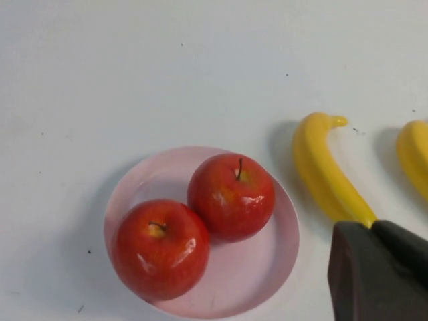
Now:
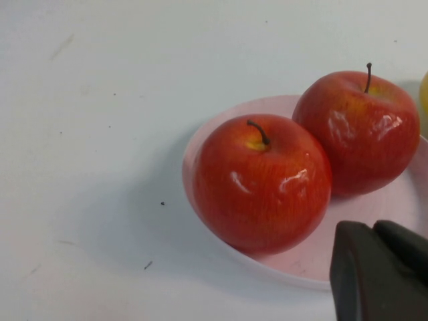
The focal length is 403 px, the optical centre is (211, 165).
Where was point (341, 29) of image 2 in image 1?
[242, 57]
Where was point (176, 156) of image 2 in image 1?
[99, 204]
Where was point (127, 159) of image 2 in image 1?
[57, 208]
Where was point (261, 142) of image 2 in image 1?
[160, 229]
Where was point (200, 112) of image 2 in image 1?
[119, 154]
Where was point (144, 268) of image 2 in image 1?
[78, 312]
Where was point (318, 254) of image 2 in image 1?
[204, 289]
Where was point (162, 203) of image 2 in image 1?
[89, 252]
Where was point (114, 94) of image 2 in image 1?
[40, 135]
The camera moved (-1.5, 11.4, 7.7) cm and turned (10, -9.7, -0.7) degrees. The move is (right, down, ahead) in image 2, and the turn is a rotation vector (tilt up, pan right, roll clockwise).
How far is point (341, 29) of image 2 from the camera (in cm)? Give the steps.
Same point in image 1: (242, 57)
Lens distortion: small
Without the rotation = (242, 57) rotated by (-10, 9.7, 0.7) degrees = (311, 129)
Disparity in y = 129 − 29 = 100 px
Pixels from centre = 129 − 165 = -36 px
Depth = (focal length × move down − pixels from centre × move ahead) / disparity = (403 × 11.4 − (-36) × 7.7) / 100 = (4594.2 − (-277.2)) / 100 = 4871.4 / 100 = 48.7 cm
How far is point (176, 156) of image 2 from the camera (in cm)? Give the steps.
Same point in image 1: (99, 204)
Lens distortion: small
Without the rotation = (99, 204) rotated by (-10, 9.7, 0.7) degrees = (167, 274)
Disparity in y = 274 − 156 = 118 px
Pixels from centre = 274 − 165 = 109 px
Depth = (focal length × move down − pixels from centre × move ahead) / disparity = (403 × 11.4 − 109 × 7.7) / 118 = (4594.2 − 839.3) / 118 = 3754.9 / 118 = 31.8 cm
